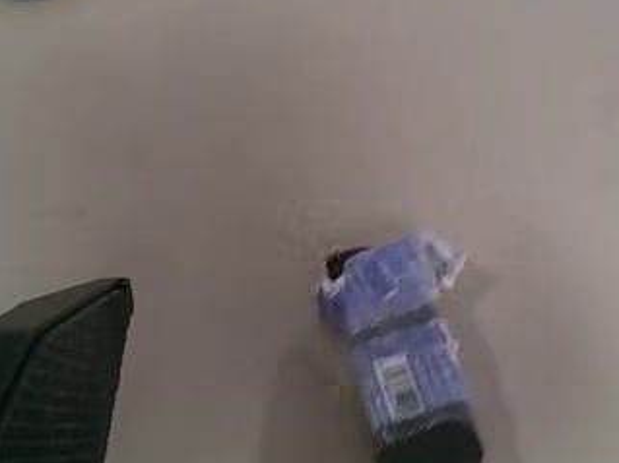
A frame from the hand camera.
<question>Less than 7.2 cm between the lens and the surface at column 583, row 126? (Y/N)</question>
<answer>N</answer>
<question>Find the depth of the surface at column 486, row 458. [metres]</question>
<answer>0.135 m</answer>
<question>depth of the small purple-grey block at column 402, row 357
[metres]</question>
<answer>0.130 m</answer>
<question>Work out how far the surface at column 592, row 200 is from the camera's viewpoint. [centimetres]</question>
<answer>16.0 cm</answer>
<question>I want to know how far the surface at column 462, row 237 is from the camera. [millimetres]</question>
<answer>155 mm</answer>
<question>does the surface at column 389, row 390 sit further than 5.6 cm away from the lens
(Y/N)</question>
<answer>Y</answer>
